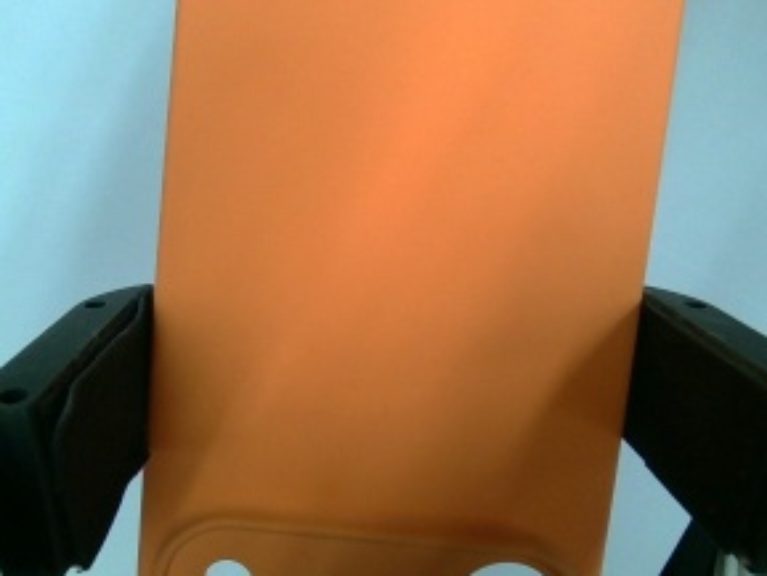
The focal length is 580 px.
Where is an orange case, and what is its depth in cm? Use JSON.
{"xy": [415, 142], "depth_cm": 8.0}
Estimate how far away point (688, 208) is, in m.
0.211
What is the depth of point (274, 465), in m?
0.085
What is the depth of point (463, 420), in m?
0.085
